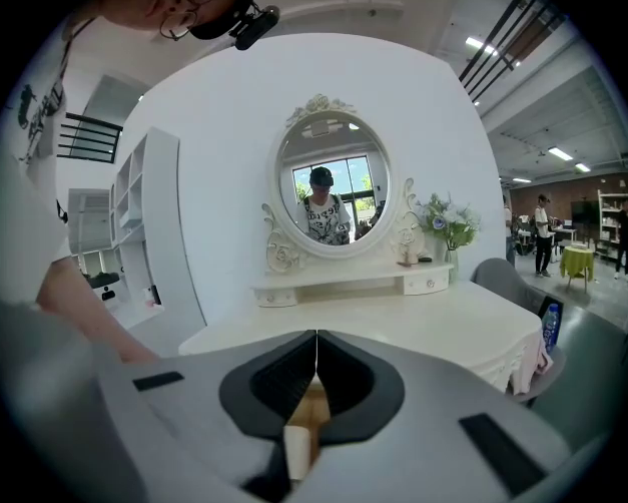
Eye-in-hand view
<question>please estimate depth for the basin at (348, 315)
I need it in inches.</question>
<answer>no basin visible</answer>
<question>Where in the image can you see a dressing table?</question>
<answer>(394, 321)</answer>
